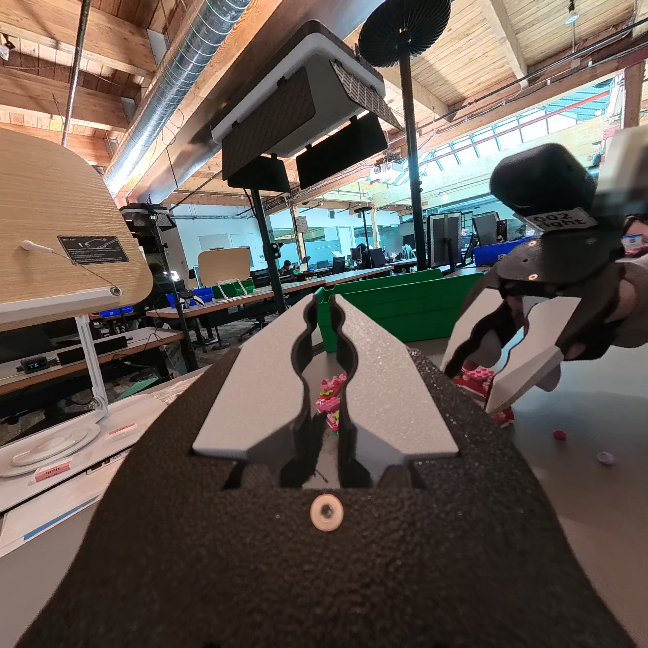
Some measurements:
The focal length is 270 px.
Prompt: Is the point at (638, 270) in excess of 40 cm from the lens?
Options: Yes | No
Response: No

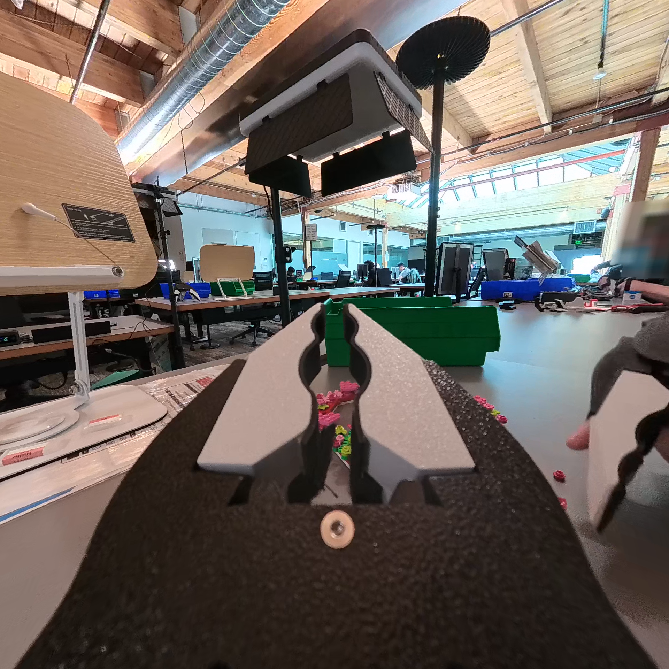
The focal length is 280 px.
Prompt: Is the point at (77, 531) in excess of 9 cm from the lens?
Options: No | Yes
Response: Yes

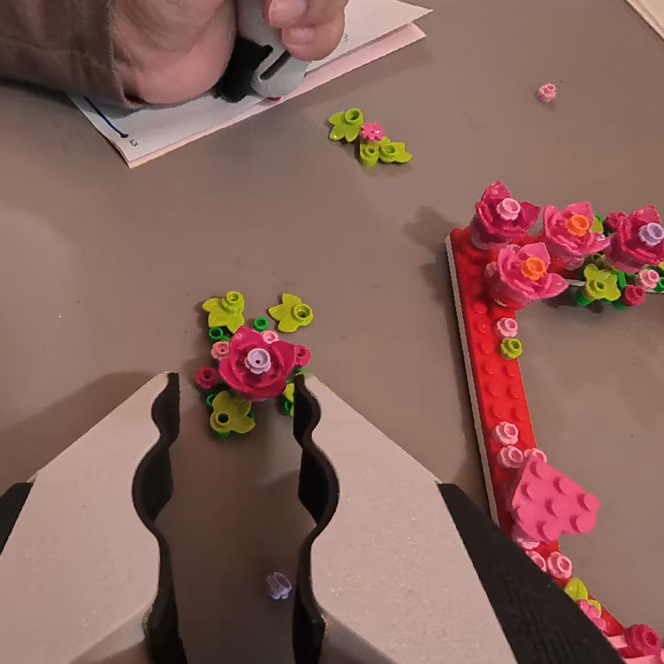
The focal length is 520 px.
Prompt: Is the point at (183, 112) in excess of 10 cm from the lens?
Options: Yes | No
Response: Yes

